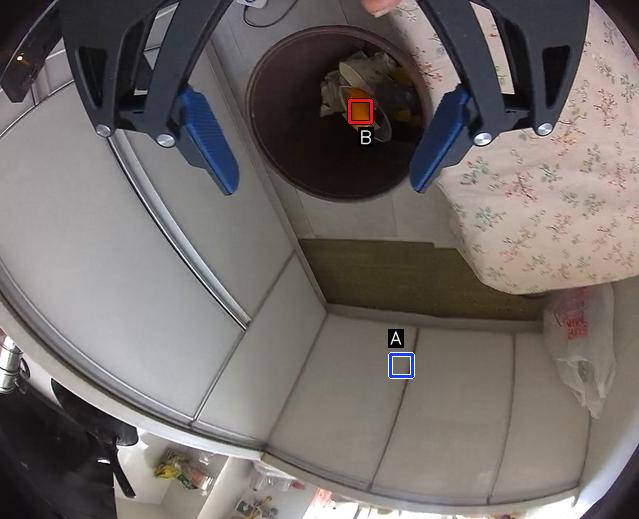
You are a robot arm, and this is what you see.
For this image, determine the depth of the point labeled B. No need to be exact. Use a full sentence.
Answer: The z-distance from the camera to the point labeled B is 15 inches.
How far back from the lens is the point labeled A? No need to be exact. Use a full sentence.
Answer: The camera is separated from the point labeled A by 31 inches.
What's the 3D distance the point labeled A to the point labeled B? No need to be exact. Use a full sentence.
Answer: The vector from the point labeled A to the point labeled B has a length of 32 inches.
